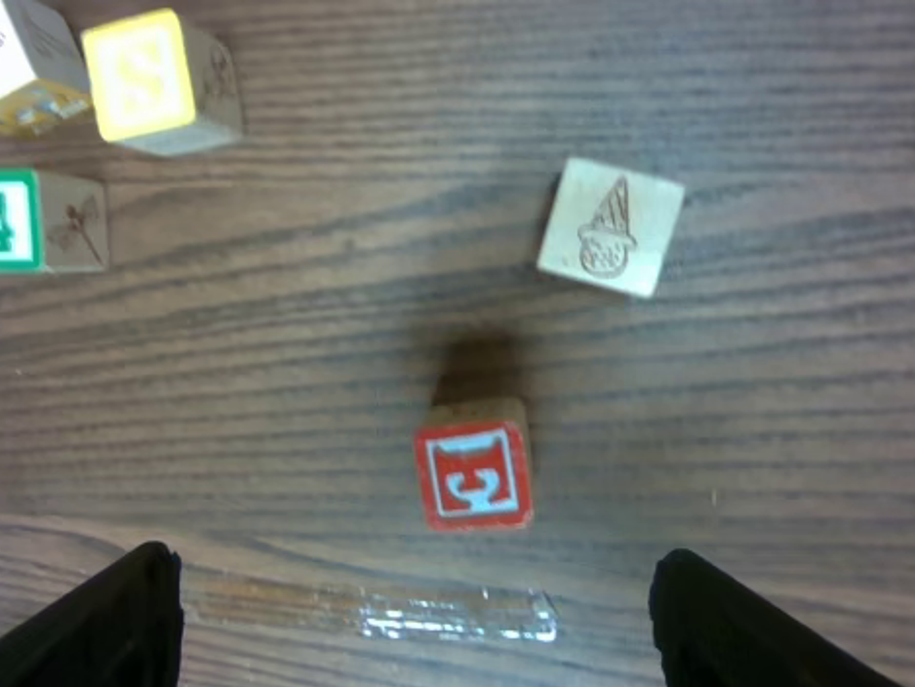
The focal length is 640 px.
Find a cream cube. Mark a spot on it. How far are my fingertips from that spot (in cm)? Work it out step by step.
Where the fingertips would meet: at (429, 581), depth ~ 9.5 cm
Cream cube: at (617, 205), depth ~ 15.7 cm
Ahead = object depth - fingertip depth = 15.7 - 9.5 = 6.2 cm
Right of the fingertips ~ 4.7 cm
Down from the fingertips ~ -7.0 cm
Distance = sqrt(ahead**2 + right**2 + down**2) = sqrt(6.2**2 + 4.7**2 + (-7.0)**2) = 10.5 cm
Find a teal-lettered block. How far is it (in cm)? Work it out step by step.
Location: (32, 213)
Opposite edges: (30, 170), (30, 272)
Apparent span = 272 - 170 = 102 px
Real span ~ 3.0 cm
Distance = focal length * real span / apparent span = 640 * 3.0 / 102 = 18.8 cm
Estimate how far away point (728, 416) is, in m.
0.188
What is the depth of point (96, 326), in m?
0.223
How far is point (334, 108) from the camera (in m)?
0.197
